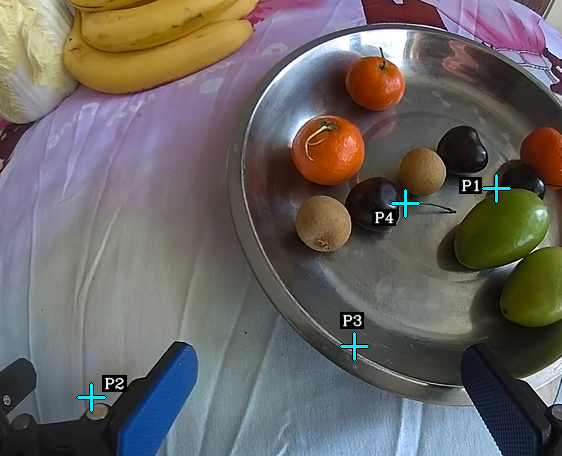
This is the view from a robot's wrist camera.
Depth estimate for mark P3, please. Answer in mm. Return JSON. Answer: {"result_mm": 126}
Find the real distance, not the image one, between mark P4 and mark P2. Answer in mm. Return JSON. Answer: {"result_mm": 224}
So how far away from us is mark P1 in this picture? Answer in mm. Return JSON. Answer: {"result_mm": 177}
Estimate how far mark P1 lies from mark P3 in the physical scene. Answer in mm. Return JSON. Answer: {"result_mm": 147}
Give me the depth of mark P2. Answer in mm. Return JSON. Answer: {"result_mm": 149}
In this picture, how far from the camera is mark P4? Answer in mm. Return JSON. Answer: {"result_mm": 174}
